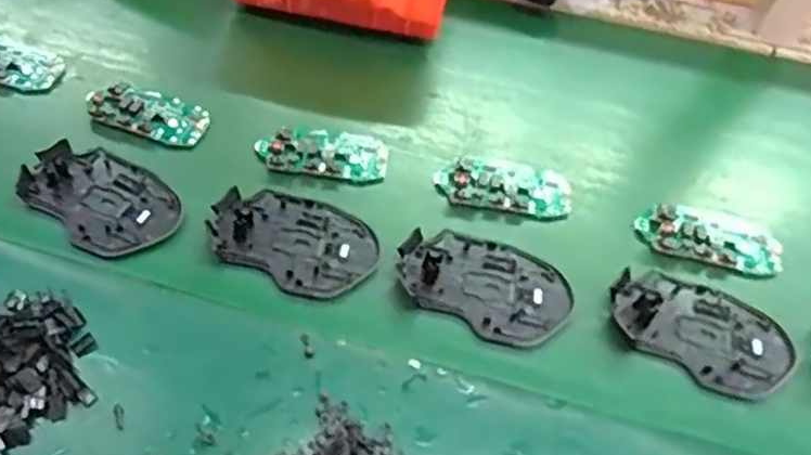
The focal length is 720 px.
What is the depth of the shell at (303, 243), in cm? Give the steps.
Edge pixels: (211, 207), (371, 275)
True size ~ 12.0 cm
Size in pixels = sqrt((371 - 211)**2 + (275 - 207)**2) = 174 px
Depth = focal length * true size / size in pixels = 720 * 12.0 / 174 = 49.7 cm
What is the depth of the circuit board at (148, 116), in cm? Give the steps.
Edge pixels: (87, 93), (206, 133)
True size ~ 9.8 cm
Size in pixels = sqrt((206 - 87)**2 + (133 - 93)**2) = 126 px
Depth = focal length * true size / size in pixels = 720 * 9.8 / 126 = 56.0 cm
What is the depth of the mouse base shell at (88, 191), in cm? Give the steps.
Edge pixels: (20, 166), (171, 236)
True size ~ 11.9 cm
Size in pixels = sqrt((171 - 20)**2 + (236 - 166)**2) = 166 px
Depth = focal length * true size / size in pixels = 720 * 11.9 / 166 = 51.6 cm
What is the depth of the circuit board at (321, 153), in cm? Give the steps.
Edge pixels: (254, 143), (387, 164)
True size ~ 10.3 cm
Size in pixels = sqrt((387 - 254)**2 + (164 - 143)**2) = 135 px
Depth = focal length * true size / size in pixels = 720 * 10.3 / 135 = 54.9 cm
